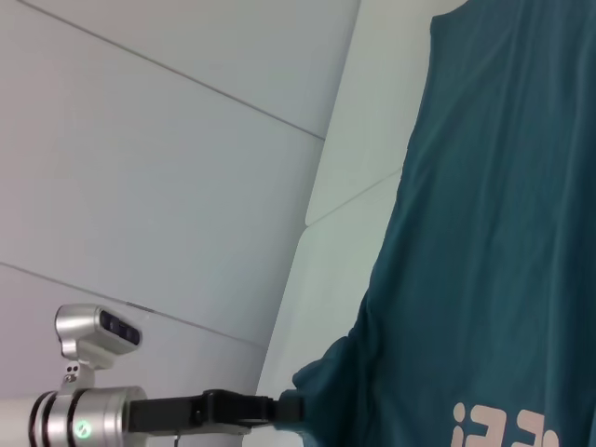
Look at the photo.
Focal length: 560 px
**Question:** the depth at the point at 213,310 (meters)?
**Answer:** 0.979 meters

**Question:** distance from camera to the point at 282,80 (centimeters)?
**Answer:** 105.0 centimeters

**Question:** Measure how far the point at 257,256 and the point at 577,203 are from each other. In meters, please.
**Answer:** 0.700 meters

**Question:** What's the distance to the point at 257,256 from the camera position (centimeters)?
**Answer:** 101.3 centimeters

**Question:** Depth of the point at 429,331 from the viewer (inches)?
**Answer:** 19.4 inches

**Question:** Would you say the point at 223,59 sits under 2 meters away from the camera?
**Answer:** yes

